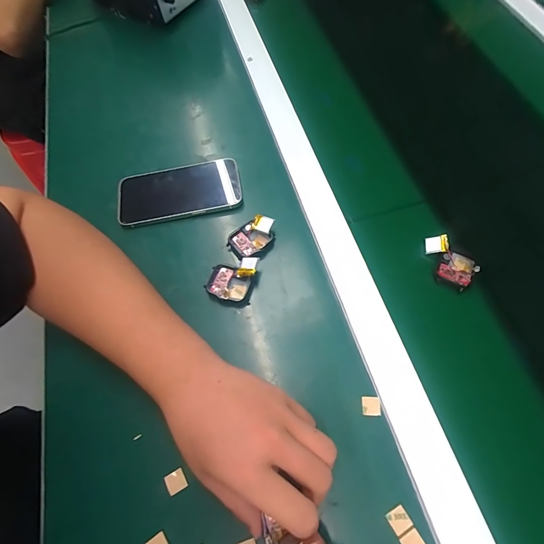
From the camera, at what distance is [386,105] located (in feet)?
5.312

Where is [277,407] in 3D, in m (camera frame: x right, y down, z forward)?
(0.004, 0.100, 0.241)

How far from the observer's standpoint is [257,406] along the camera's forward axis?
0.236 meters

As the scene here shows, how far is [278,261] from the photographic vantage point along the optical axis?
1.375ft

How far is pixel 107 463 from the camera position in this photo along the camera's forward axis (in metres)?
0.283

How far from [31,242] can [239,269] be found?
183 millimetres

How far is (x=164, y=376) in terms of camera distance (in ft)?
0.822

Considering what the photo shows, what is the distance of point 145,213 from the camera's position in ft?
1.229

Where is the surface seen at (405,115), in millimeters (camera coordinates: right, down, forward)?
(663, -778, 1627)

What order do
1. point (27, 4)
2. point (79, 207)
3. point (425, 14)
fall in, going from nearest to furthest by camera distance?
point (79, 207)
point (27, 4)
point (425, 14)

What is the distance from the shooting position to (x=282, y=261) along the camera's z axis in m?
0.420

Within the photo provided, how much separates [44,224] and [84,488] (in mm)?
230

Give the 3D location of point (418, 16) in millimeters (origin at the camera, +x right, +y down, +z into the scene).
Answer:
(566, -986, 1260)

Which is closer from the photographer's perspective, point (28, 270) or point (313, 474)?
point (313, 474)

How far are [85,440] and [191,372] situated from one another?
0.429ft

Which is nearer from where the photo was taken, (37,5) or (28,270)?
(28,270)

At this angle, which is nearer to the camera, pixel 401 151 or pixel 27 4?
pixel 27 4

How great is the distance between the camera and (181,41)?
57.4 cm

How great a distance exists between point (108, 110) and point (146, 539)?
49.0cm

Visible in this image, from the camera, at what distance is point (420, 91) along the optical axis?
60.44 inches

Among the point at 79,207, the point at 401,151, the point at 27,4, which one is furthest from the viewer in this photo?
the point at 401,151

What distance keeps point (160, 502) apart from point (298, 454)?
0.448 ft

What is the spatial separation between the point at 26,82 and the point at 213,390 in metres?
0.829
